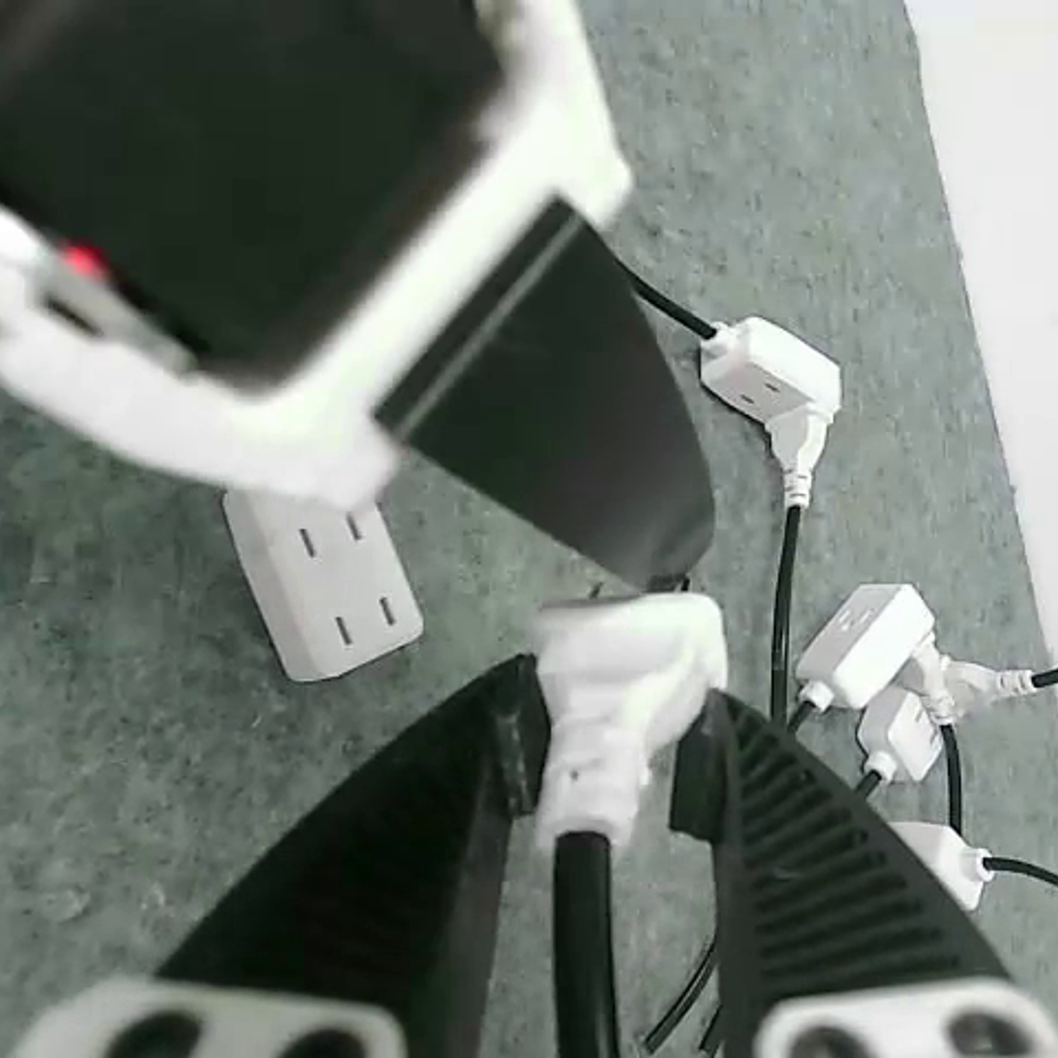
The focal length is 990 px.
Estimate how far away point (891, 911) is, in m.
0.087
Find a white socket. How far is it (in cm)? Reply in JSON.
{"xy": [329, 583], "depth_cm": 24.0}
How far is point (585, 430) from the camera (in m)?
0.098
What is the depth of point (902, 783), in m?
0.397
